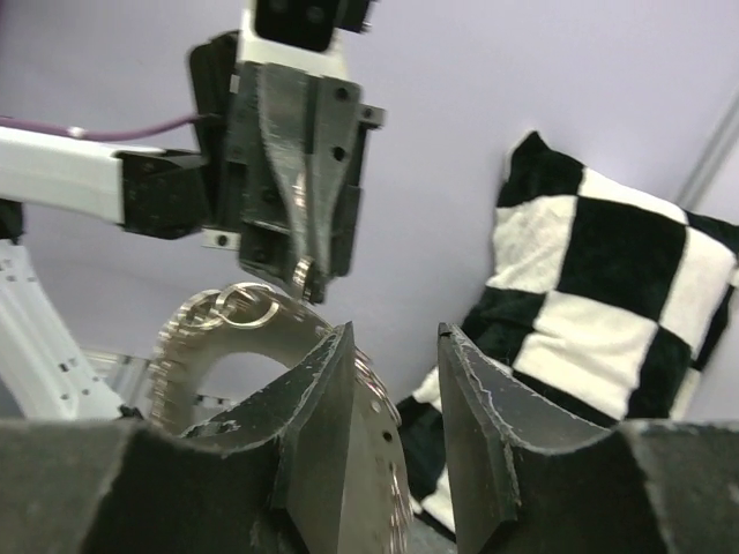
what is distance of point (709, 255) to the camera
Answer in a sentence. It's roughly 0.666 m from the lens.
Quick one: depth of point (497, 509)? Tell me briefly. Depth: 0.064 m.
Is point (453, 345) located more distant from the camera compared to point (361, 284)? no
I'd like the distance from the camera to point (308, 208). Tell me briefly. 0.213 m.
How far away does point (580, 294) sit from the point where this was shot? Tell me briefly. About 0.668 m.
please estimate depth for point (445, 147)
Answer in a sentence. Its depth is about 0.737 m.
